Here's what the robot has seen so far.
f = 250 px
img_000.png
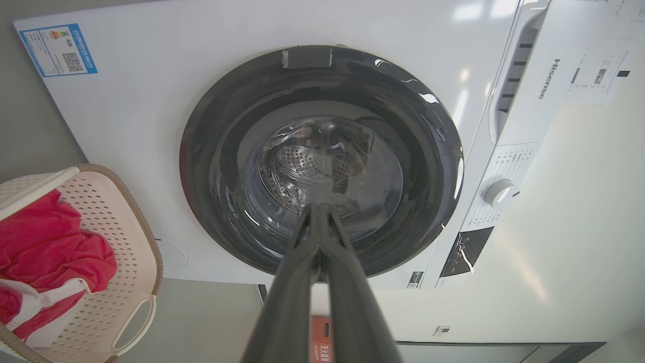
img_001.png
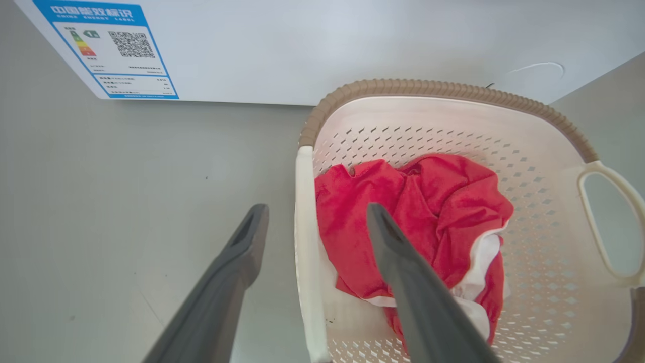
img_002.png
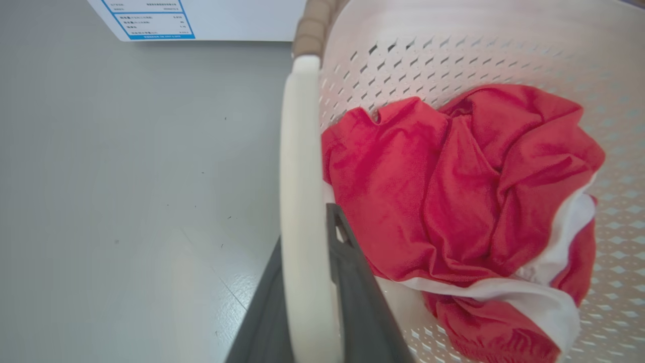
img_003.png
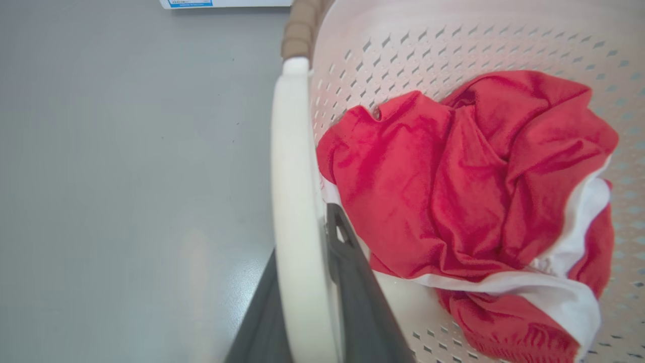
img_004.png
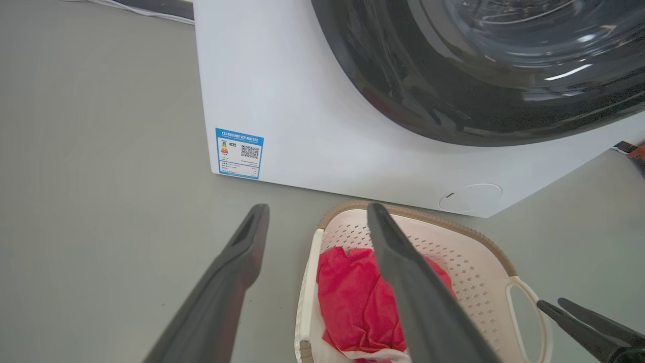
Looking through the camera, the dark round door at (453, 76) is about twenty-eight centimetres away.
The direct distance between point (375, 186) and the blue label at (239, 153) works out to twenty-six centimetres.
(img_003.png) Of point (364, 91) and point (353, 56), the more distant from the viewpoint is point (364, 91).
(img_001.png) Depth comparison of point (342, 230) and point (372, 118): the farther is point (342, 230).
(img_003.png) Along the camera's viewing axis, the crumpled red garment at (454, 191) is nineteen centimetres out.
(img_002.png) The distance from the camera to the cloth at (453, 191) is nineteen centimetres.
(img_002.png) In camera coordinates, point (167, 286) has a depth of nineteen centimetres.
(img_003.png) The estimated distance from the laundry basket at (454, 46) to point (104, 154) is twenty-eight centimetres.
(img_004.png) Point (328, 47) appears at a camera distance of twenty-eight centimetres.
